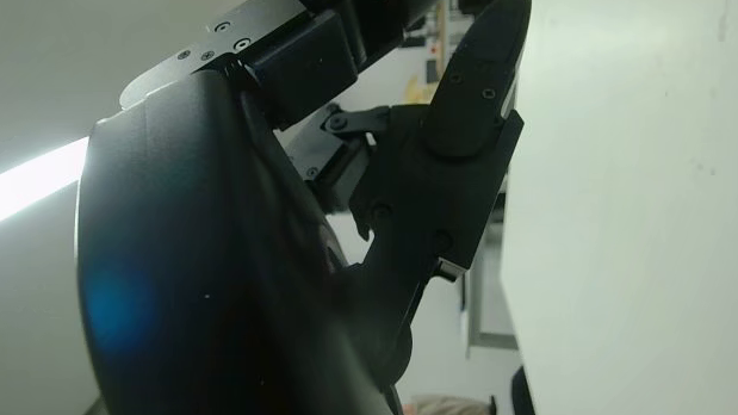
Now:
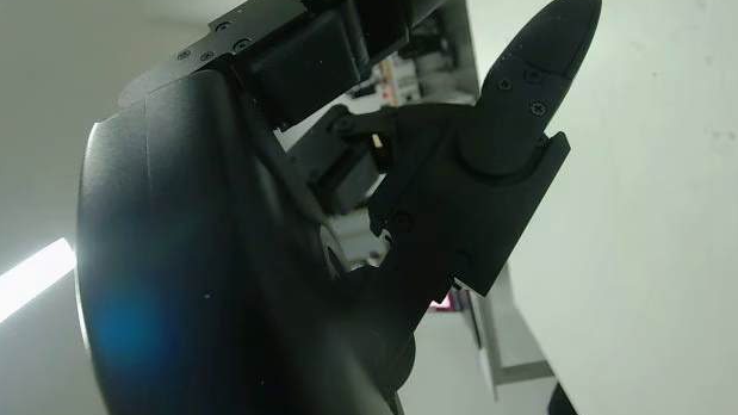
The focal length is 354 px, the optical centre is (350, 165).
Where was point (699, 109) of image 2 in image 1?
[693, 137]
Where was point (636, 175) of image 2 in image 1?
[625, 186]
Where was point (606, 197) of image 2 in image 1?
[597, 200]
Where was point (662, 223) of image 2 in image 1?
[635, 235]
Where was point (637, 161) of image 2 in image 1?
[630, 173]
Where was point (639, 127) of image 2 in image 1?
[640, 141]
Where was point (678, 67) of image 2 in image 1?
[687, 92]
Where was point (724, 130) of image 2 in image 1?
[707, 163]
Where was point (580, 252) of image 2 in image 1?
[563, 245]
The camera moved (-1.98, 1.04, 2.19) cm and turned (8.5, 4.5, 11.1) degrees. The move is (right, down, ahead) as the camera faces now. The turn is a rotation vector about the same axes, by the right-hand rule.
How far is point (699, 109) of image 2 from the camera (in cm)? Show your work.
Same point in image 1: (693, 137)
Lens distortion: small
With the camera's turn undone = (693, 137) rotated by (-8.5, -4.5, -11.1) degrees = (633, 132)
Disparity in x = 633 - 699 = -66 px
Pixels from centre = 633 - 350 = 283 px
Depth = (focal length * move right - pixels from centre * move ahead) / disparity = (354 * (-1.98) - 283 * 2.19) / (-66) = (-700.92 - 619.77) / (-66) = -1320.69 / (-66) = 20.0 cm
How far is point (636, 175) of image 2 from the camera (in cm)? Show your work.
Same point in image 1: (625, 186)
Lens distortion: small
With the camera's turn undone = (625, 186) rotated by (-8.5, -4.5, -11.1) degrees = (589, 188)
Disparity in x = 589 - 636 = -47 px
Pixels from centre = 589 - 350 = 239 px
Depth = (focal length * move right - pixels from centre * move ahead) / disparity = (354 * (-1.98) - 239 * 2.19) / (-47) = (-700.92 - 523.41) / (-47) = -1224.33 / (-47) = 26.0 cm
